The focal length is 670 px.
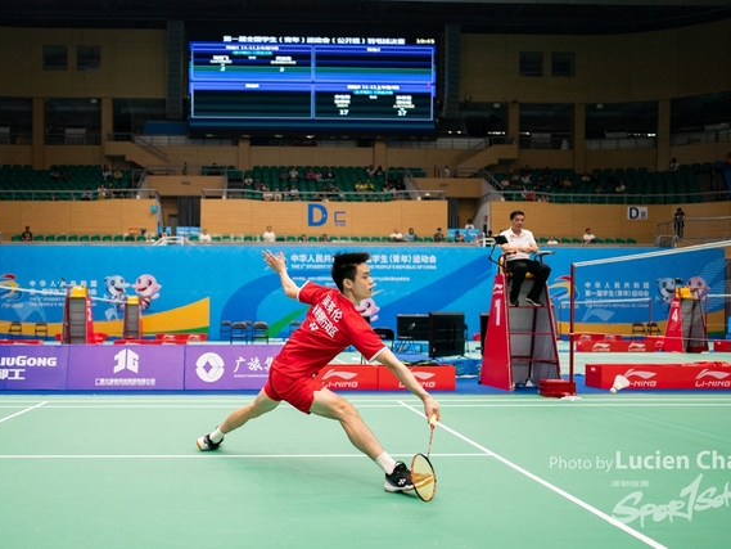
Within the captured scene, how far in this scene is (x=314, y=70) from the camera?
1410 inches

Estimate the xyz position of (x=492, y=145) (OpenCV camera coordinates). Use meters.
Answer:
(7.64, -7.72, 40.58)

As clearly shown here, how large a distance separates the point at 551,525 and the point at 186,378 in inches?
377

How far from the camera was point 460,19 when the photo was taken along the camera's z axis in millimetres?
41227

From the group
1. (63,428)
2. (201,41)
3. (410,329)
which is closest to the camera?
(63,428)

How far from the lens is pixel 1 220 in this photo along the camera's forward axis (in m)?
33.4

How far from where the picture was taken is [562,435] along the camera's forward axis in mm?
8439

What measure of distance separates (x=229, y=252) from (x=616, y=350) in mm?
16081

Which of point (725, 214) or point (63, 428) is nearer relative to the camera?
point (63, 428)

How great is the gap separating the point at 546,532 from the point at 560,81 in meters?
39.9

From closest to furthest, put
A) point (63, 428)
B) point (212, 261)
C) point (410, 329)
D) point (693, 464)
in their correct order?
point (693, 464) < point (63, 428) < point (410, 329) < point (212, 261)

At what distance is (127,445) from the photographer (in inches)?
304

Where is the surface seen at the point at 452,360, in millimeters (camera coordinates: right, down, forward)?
(2193, 2161, 16953)

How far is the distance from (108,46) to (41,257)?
16802 mm

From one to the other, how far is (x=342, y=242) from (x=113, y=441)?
23.2m

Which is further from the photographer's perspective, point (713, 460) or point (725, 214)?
point (725, 214)

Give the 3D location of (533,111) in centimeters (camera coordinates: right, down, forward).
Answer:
(1088, -1055, 4370)

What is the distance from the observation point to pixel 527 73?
41.3 metres

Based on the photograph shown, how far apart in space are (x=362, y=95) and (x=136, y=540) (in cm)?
3362

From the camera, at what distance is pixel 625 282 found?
3041cm

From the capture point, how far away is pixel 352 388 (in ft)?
43.7

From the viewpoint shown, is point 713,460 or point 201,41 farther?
point 201,41

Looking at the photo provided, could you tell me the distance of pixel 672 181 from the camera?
122 feet
